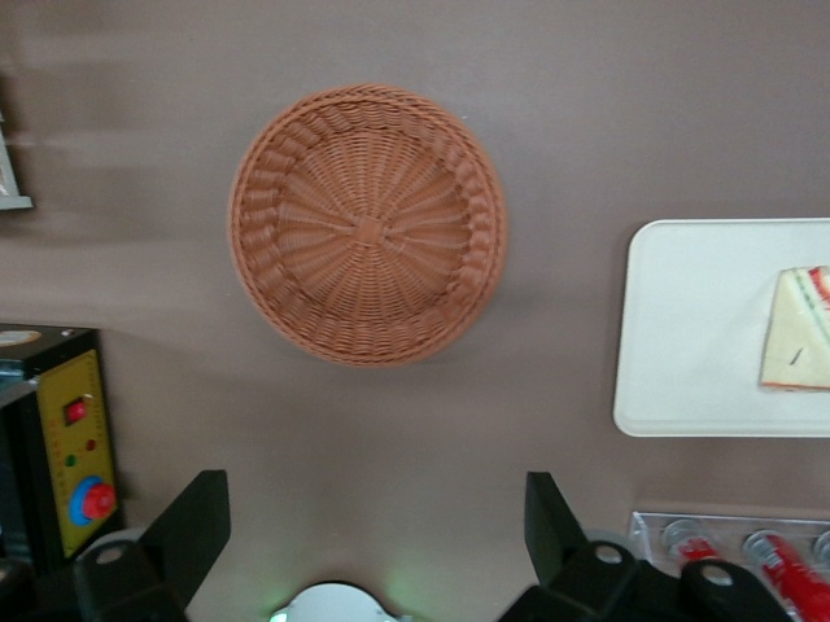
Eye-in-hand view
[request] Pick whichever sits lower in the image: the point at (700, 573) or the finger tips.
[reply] the point at (700, 573)
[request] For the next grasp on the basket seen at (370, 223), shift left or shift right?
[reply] left
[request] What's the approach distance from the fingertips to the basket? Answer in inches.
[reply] approx. 16.5 in
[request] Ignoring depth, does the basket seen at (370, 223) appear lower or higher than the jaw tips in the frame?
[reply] higher
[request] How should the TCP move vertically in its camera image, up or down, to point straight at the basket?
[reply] up
